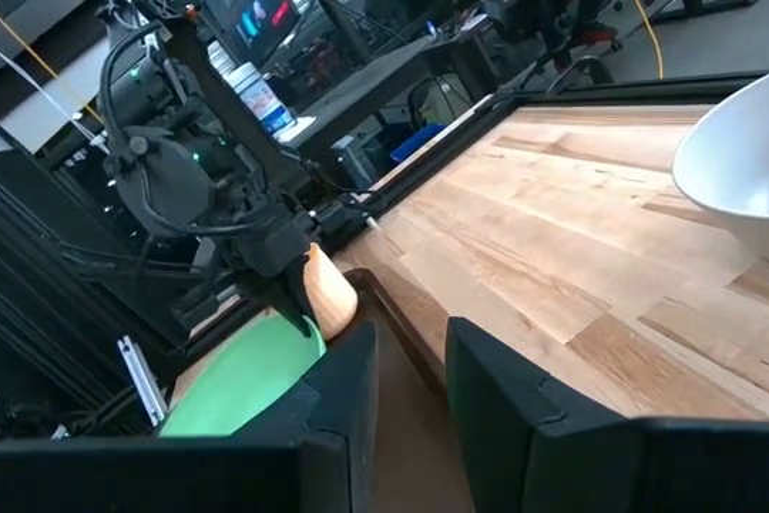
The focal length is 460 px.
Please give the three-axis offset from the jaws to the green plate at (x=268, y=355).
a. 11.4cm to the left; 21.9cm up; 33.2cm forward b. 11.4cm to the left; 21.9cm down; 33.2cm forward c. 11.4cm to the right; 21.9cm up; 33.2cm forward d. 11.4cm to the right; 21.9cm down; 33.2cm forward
b. 11.4cm to the left; 21.9cm down; 33.2cm forward
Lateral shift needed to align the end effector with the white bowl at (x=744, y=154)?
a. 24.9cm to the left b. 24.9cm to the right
b. 24.9cm to the right
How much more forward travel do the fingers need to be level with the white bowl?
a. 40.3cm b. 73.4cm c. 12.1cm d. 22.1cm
d. 22.1cm
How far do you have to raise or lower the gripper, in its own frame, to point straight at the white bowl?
1.1cm up
